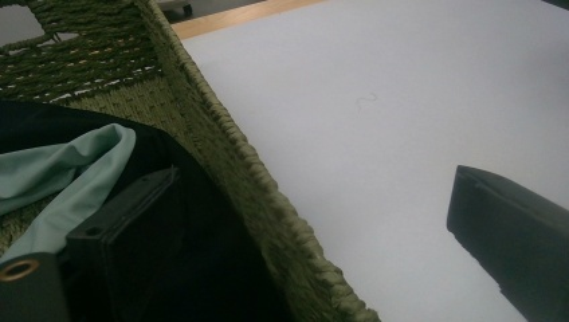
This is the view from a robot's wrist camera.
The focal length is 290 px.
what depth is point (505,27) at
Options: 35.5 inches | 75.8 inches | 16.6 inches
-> 16.6 inches
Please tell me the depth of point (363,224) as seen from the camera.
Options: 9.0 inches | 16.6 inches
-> 9.0 inches
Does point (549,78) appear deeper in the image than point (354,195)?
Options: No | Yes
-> Yes
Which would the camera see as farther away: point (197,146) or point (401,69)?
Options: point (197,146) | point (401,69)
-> point (401,69)
